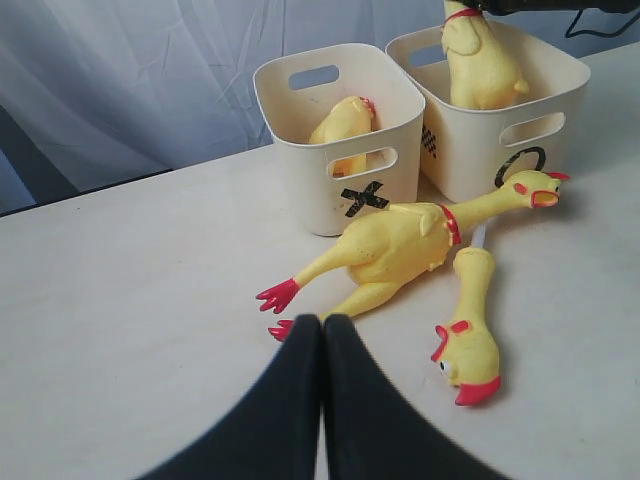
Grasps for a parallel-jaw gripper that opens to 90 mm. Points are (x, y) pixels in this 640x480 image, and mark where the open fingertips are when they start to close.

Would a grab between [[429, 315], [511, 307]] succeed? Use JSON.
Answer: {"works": true}

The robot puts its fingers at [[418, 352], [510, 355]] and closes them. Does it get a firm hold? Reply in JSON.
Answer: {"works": true}

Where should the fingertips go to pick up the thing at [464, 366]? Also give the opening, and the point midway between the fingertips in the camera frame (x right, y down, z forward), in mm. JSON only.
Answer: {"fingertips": [[431, 325], [496, 332]], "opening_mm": 60, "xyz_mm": [140, 108, 479]}

